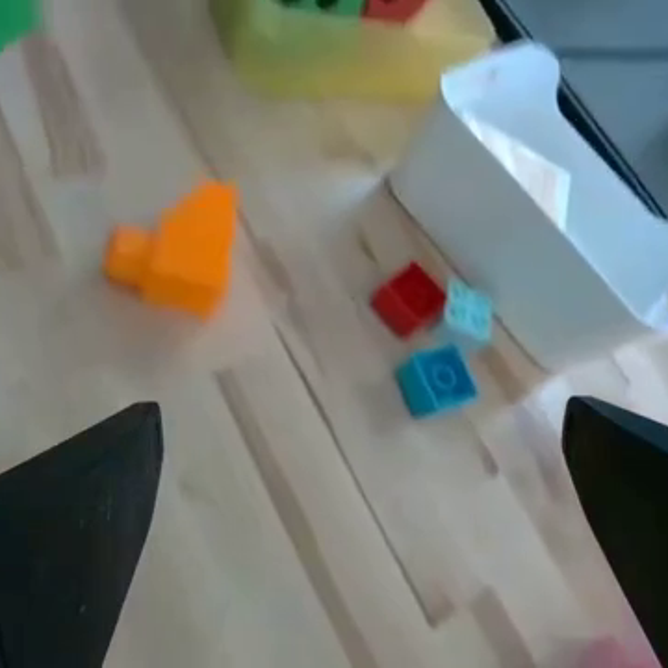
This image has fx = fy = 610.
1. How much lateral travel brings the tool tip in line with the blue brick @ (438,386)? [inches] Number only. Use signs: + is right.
2.0
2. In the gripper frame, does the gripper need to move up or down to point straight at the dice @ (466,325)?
down
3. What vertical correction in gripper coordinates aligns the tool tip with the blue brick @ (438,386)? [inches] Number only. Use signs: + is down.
3.4
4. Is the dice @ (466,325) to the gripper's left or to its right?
right
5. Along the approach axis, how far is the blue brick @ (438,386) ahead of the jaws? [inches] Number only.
7.7
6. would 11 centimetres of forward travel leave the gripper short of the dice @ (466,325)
yep
